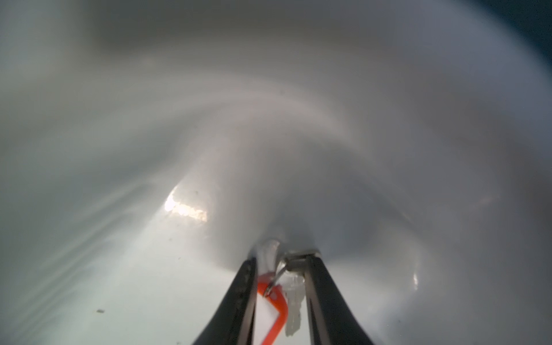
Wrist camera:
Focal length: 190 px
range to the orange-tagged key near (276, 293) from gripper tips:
6mm
